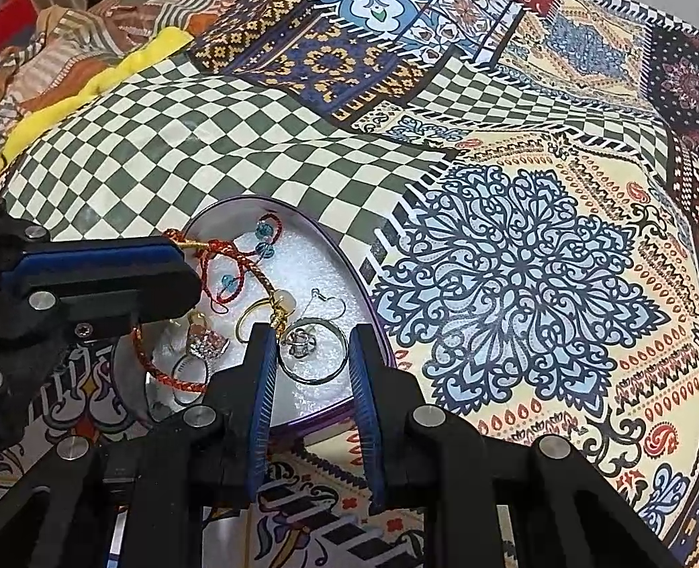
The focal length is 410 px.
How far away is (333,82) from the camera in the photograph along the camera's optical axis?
0.278 meters

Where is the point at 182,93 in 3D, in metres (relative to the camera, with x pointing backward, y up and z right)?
(-0.239, 0.125, -0.109)

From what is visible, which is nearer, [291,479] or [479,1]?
[291,479]

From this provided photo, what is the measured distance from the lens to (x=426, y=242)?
0.179 metres

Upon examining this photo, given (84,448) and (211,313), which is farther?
(211,313)

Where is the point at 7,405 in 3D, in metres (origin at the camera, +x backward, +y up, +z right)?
(-0.059, -0.027, -0.066)

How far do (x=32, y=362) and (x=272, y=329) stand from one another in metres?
0.065

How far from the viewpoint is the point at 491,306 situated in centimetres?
16.3

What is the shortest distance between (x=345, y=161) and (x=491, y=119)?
12.9 cm

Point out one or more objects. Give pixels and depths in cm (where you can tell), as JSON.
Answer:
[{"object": "small sparkly charm", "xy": [205, 343], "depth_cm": 14.5}, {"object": "silver hoop earring", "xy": [319, 352]}, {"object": "gold hoop", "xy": [252, 316]}, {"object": "red braided cord bracelet", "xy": [158, 372]}, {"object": "round purple-rimmed tray", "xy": [317, 261], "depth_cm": 16.4}]

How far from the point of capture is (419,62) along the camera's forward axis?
315mm

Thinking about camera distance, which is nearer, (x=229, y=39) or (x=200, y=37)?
(x=229, y=39)

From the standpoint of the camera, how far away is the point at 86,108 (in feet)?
0.782

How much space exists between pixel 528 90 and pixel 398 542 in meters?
0.350

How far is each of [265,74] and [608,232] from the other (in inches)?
10.12

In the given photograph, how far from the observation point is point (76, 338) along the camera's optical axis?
0.088 metres

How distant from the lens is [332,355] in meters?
0.142

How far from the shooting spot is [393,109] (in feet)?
0.909
